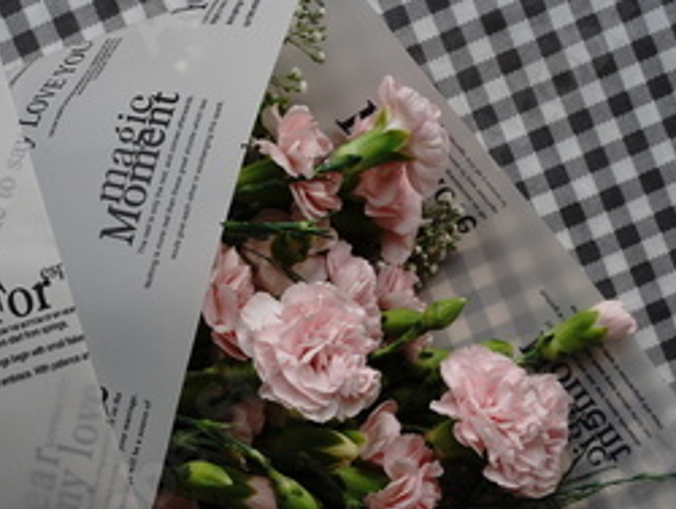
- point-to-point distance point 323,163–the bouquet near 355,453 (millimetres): 93
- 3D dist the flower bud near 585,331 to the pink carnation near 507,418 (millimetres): 62
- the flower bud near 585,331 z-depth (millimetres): 694
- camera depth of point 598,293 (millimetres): 710
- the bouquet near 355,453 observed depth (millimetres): 634
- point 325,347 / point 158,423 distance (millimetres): 55
